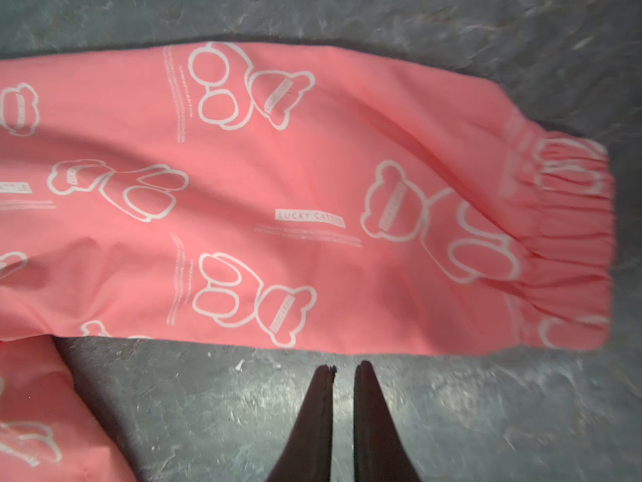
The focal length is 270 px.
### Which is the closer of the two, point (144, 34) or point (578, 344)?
point (578, 344)

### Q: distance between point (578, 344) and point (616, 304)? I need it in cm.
2.6

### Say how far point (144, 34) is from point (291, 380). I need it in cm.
20.6

